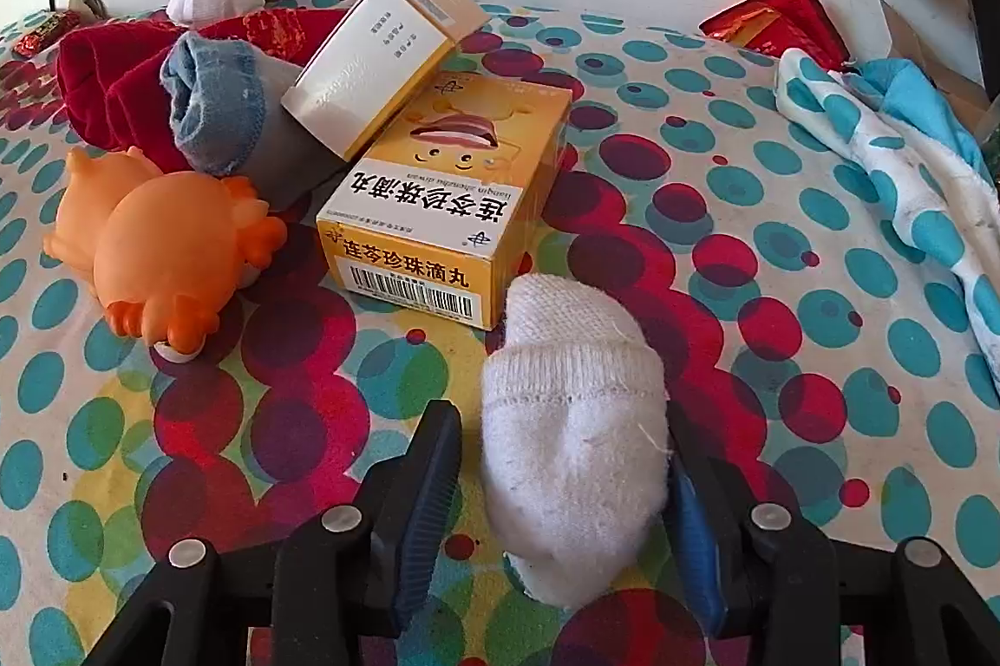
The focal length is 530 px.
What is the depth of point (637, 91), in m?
0.22
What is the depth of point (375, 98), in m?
0.13
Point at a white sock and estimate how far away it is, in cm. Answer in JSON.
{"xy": [574, 466], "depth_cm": 8.8}
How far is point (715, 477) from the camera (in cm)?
8.6
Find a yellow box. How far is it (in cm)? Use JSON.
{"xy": [429, 223], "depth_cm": 12.0}
